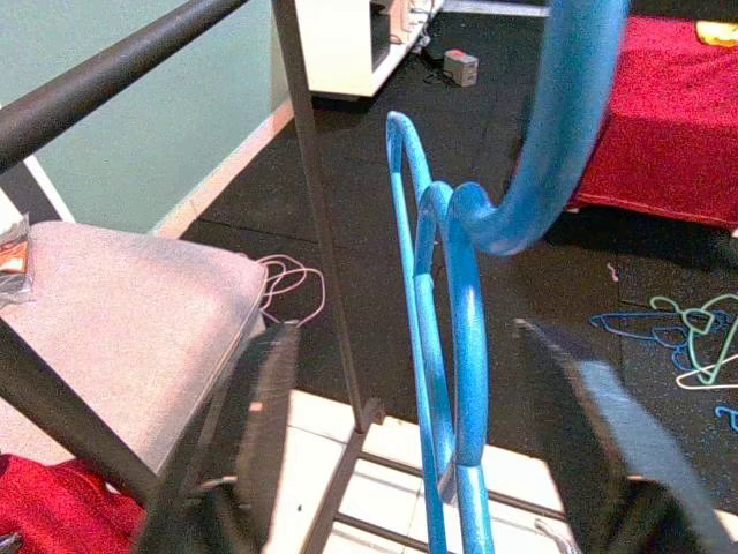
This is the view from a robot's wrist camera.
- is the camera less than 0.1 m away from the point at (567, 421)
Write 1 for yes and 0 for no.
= 1
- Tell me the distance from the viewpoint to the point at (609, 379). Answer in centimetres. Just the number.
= 8.3
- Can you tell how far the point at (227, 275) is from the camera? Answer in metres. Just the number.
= 0.789
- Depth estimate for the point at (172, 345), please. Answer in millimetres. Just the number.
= 683
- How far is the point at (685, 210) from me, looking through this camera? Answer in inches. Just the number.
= 40.7
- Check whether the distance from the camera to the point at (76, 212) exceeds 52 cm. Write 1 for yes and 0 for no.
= 1
